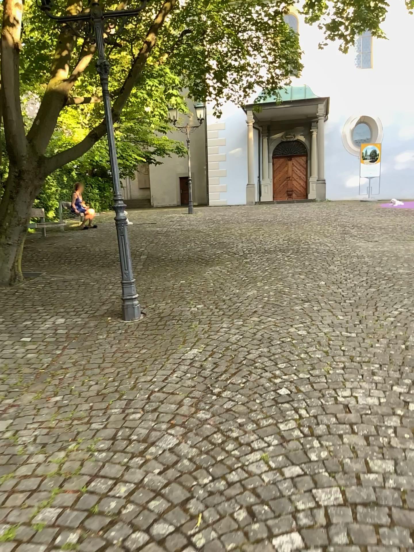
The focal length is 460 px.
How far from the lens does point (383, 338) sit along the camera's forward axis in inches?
131

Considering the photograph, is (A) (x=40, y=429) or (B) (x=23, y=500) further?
(A) (x=40, y=429)

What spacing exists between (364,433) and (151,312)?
9.45ft

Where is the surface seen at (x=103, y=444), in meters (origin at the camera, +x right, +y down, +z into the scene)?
(-0.51, 0.87, 2.29)

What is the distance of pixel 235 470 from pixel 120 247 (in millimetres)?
2818

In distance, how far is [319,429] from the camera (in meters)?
2.22

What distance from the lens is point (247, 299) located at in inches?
185

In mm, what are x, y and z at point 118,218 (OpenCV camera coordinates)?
(-862, -514, 4516)

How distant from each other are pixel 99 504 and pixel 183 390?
104 cm

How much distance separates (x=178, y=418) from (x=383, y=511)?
44.7 inches

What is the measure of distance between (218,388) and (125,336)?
61.4 inches

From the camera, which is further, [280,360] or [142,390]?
[280,360]

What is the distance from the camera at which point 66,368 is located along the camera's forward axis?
347 cm

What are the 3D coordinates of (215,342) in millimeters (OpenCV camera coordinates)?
(75, 573, 3600)

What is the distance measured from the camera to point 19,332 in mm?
4508

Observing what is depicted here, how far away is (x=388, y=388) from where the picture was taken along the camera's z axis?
2.58 metres

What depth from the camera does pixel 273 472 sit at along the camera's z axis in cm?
193

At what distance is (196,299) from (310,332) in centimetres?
160

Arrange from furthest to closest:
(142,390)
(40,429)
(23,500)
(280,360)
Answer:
(280,360) > (142,390) > (40,429) > (23,500)

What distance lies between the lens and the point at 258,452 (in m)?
2.07

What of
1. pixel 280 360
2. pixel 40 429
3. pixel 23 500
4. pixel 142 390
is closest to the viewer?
pixel 23 500

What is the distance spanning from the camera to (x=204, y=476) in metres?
1.94
